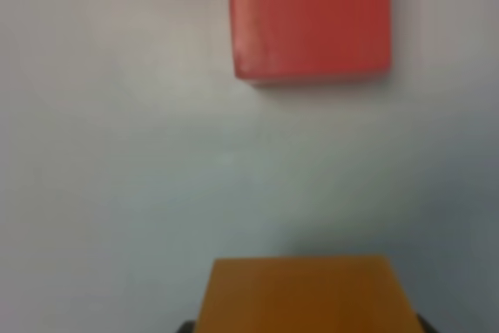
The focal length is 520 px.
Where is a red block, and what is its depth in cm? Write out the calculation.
Location: (309, 39)
Edges: (232, 43), (391, 43)
Apparent size = 391 − 232 = 159 px
Actual size ≈ 4.0 cm
Distance = focal length × actual size / apparent size = 520 × 4.0 / 159 = 13.1 cm
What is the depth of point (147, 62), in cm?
17.3
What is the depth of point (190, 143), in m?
0.177
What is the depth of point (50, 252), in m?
0.184
